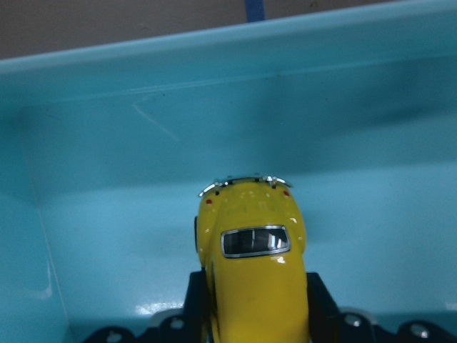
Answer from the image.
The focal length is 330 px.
<question>pointing at the car: required horizontal and vertical move
Answer in cm. A rough figure will do.</question>
<answer>0 centimeters left / 4 centimeters up</answer>
